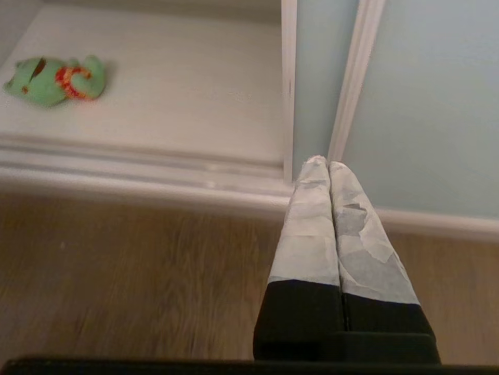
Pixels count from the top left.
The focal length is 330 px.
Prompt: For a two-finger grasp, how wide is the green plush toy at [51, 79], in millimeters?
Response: The green plush toy at [51, 79]: about 101 millimeters.

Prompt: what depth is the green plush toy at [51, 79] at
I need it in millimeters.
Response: That's 734 millimeters.

